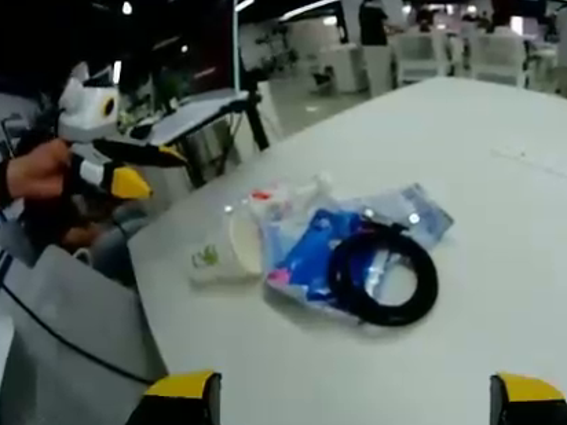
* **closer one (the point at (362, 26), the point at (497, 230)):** the point at (497, 230)
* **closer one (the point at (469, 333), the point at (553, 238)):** the point at (469, 333)
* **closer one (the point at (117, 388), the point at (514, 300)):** the point at (514, 300)
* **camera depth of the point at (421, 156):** 45.9 cm
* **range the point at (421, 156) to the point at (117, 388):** 55.4 cm
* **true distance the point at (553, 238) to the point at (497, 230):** 7.4 cm
